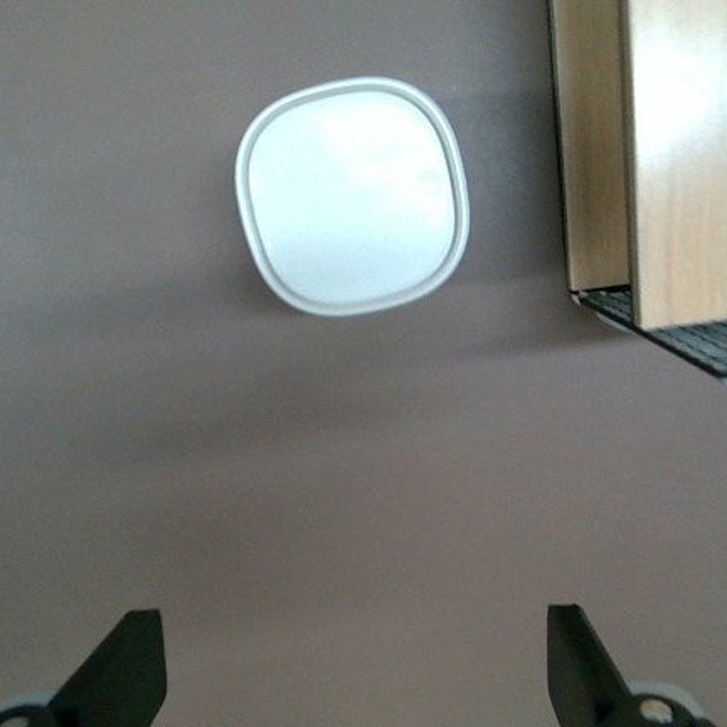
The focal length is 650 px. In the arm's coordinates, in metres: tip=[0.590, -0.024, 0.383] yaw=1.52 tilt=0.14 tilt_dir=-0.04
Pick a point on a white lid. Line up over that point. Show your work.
White lid: at (349, 167)
Spot straight below the gripper: (391, 315)
Offset right in the image ≈ -0.020 m
Offset up in the image ≈ 0.110 m
Image right, in the arm's axes = (cos(yaw), sin(yaw)) = (cos(1.52), sin(1.52)) = (0.051, 0.999)
Image up, in the arm's axes = (-sin(yaw), cos(yaw)) = (-0.999, 0.051)
Move = offset right × image right + offset up × image up = -0.020 × (0.051, 0.999) + 0.110 × (-0.999, 0.051) = (-0.111, -0.014) m
New position = tip + move = (0.590, -0.024) + (-0.111, -0.014) = (0.479, -0.038) m
Length of the move = √((-0.111)² + (-0.014)²) = 0.112 m
Lined up before the move (within 0.02 m)? 0.112 ≥ 0.02, so no
